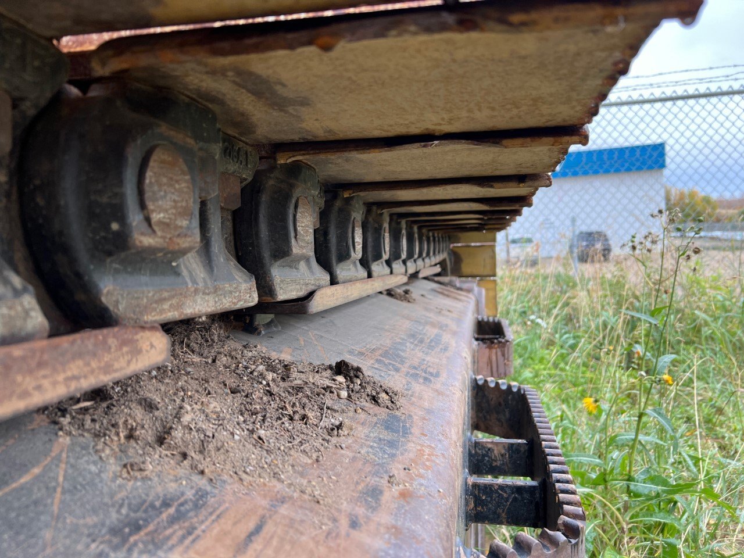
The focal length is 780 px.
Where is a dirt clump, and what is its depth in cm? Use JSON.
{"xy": [224, 411], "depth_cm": 56.8}
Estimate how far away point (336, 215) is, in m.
0.944
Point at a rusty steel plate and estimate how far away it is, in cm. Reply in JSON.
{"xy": [437, 154], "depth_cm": 75.5}
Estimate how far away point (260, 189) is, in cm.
70.2
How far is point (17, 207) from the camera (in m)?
0.485
